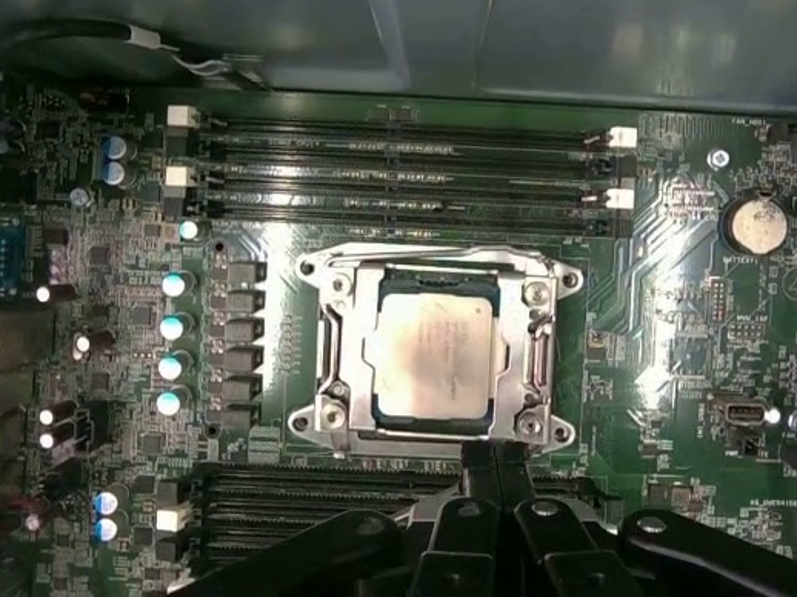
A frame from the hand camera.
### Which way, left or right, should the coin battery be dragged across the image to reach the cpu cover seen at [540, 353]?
left

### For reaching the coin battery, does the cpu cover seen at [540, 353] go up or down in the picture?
up

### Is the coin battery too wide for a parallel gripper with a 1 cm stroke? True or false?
true

